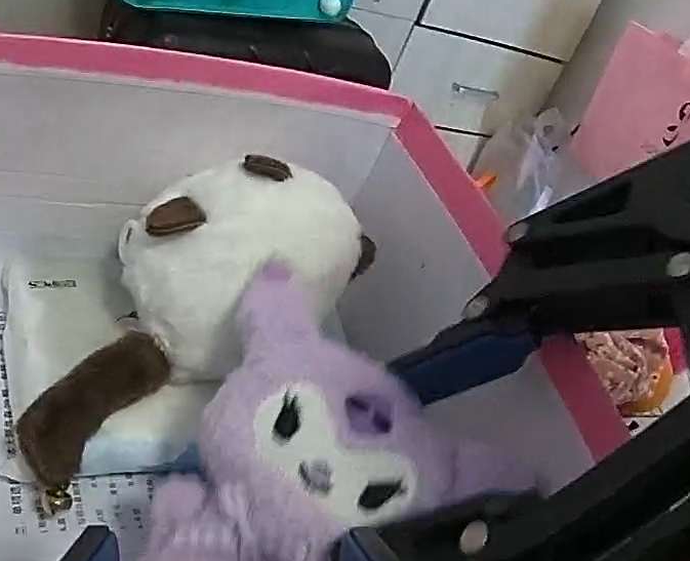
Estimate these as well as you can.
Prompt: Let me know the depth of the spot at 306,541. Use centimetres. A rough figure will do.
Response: Somewhere near 19cm.

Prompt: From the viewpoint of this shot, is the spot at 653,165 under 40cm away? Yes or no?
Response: Yes

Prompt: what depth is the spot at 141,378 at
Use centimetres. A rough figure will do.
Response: 25cm or so.

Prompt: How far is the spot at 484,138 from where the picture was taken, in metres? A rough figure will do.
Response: Its depth is about 1.44m.

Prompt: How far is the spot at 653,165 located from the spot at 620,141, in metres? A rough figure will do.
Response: Just about 1.03m.

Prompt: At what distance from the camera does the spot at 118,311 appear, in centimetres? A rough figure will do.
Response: Roughly 28cm.

